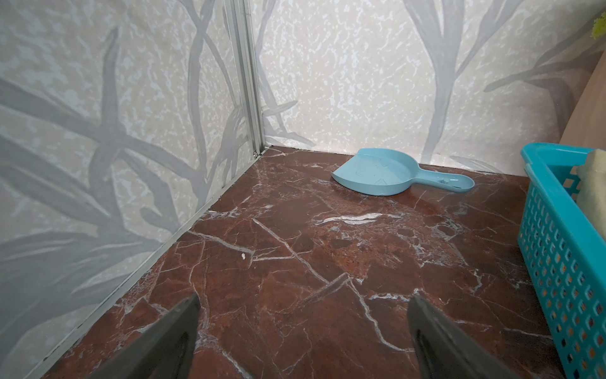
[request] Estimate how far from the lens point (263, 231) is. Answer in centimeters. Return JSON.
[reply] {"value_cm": 28.9}
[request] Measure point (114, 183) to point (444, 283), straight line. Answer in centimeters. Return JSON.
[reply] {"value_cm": 39.7}
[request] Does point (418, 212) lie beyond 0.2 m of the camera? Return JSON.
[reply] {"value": true}
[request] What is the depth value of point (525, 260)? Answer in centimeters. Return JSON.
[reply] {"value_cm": 23.4}
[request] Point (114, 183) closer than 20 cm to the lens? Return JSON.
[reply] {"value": false}
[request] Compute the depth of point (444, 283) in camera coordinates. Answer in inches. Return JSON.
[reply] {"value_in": 8.8}
